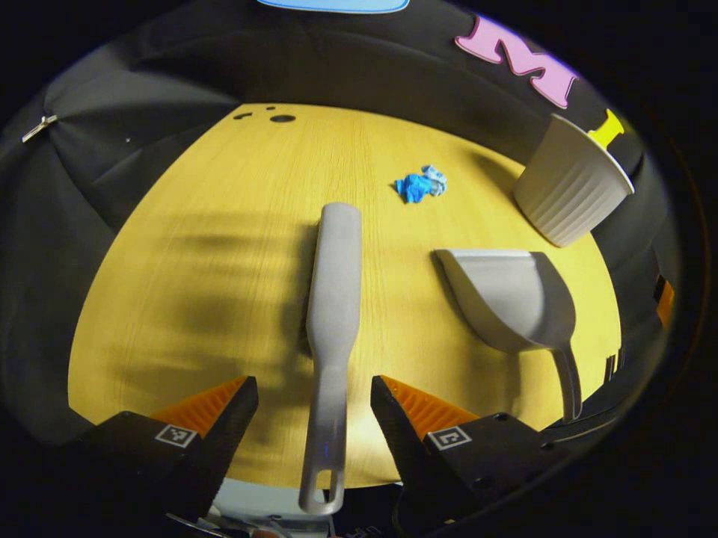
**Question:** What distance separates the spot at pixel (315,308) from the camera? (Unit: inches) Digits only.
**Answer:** 5.9

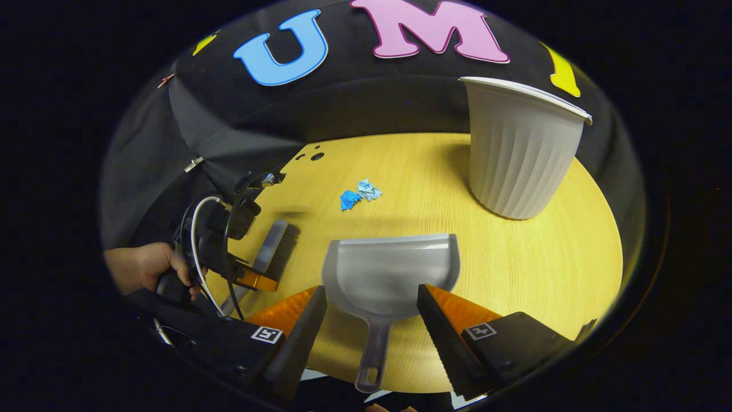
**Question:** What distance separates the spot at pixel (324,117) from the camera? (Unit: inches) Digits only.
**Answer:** 21.6

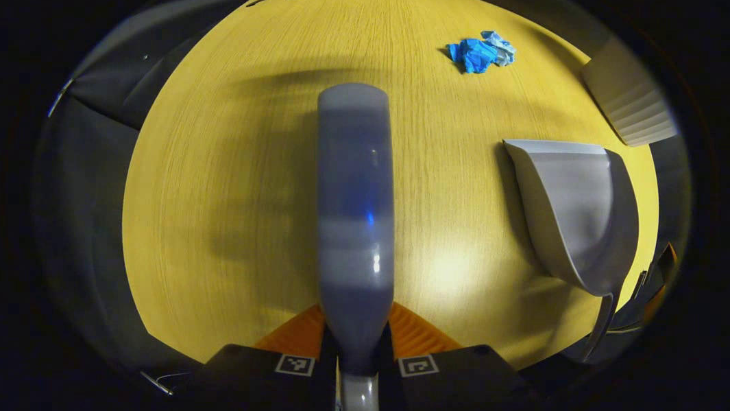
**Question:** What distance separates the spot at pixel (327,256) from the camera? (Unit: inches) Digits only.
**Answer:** 3.9

